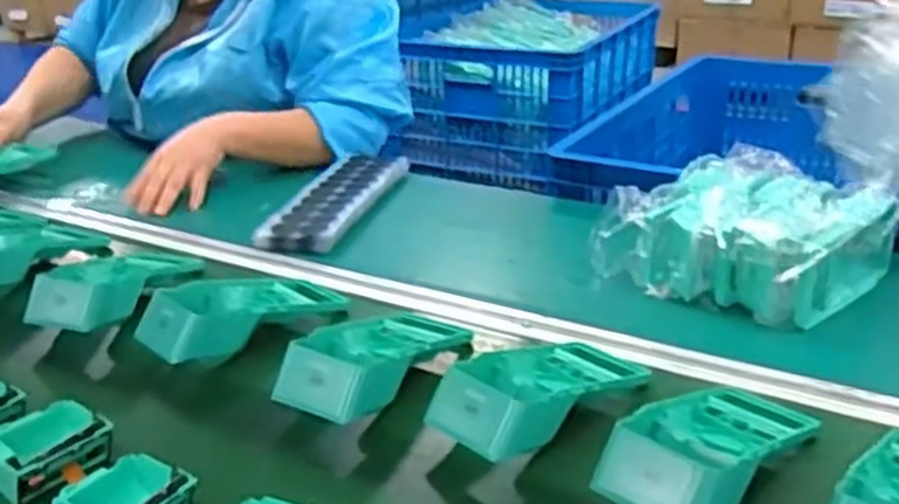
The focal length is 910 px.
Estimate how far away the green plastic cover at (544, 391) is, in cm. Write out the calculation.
Edge pixels: (433, 426), (629, 362)
Physical span ≈ 16.2 cm
Apparent span = √((629 − 433)² + (426 − 362)²) = 206 px
Distance from the camera = focal length × physical span ÷ apparent span = 910 × 16.2 ÷ 206 = 71.6 cm
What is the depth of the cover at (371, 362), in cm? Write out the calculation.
Edge pixels: (274, 400), (458, 326)
Physical span ≈ 16.7 cm
Apparent span = √((458 − 274)² + (400 − 326)²) = 198 px
Distance from the camera = focal length × physical span ÷ apparent span = 910 × 16.7 ÷ 198 = 76.8 cm
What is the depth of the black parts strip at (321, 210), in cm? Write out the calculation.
Edge pixels: (285, 252), (399, 157)
Physical span ≈ 18.4 cm
Apparent span = √((399 − 285)² + (252 − 157)²) = 148 px
Distance from the camera = focal length × physical span ÷ apparent span = 910 × 18.4 ÷ 148 = 113.1 cm
